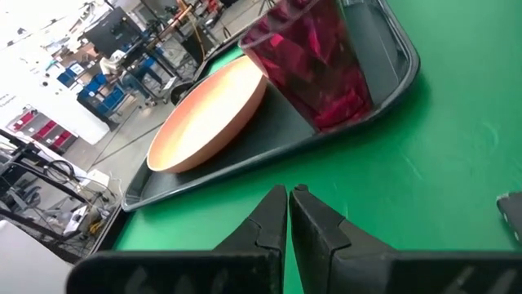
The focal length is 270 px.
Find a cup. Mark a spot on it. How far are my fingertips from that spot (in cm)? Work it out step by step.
Where the fingertips would meet: at (287, 195), depth ≈ 11.0 cm
Cup: at (314, 61), depth ≈ 20.6 cm
Forward = object depth − fingertip depth = 20.6 − 11.0 = 9.6 cm
Right of the fingertips ≈ 3.0 cm
Down from the fingertips ≈ -8.8 cm
Distance = √(forward² + right² + down²) = √(9.6² + 3.0² + (-8.8)²) = 13.4 cm
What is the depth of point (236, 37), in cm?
72.8
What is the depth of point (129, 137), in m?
4.285
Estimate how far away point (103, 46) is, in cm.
375.4
